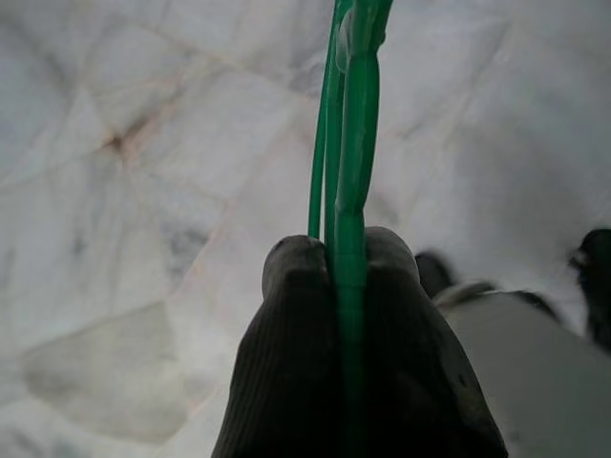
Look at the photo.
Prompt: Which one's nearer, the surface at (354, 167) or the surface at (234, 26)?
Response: the surface at (354, 167)

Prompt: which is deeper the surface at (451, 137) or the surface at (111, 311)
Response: the surface at (111, 311)

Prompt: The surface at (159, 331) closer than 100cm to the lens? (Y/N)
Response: Y

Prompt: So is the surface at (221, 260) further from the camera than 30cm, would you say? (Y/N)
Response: Y

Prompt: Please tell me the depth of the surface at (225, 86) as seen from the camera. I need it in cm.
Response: 68.0cm

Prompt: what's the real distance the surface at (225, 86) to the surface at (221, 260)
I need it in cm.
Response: 30.7cm

